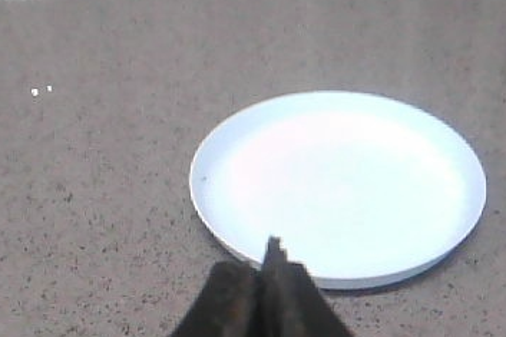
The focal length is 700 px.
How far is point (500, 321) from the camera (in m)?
0.371
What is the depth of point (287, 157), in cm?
48.9
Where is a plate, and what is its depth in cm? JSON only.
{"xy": [367, 188], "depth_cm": 46.0}
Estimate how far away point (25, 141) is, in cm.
51.6
